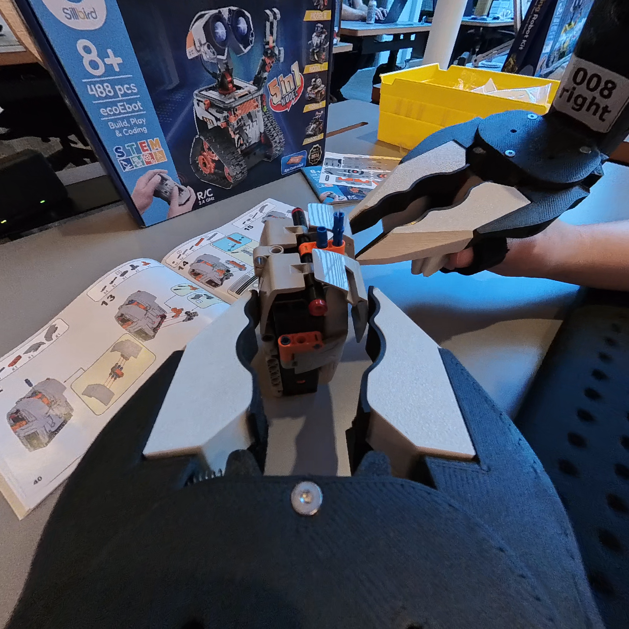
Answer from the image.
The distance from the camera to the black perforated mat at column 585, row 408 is 17.6 cm.
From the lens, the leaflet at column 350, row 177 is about 43.3 cm away.
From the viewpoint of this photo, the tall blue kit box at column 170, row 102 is 27.5 cm away.
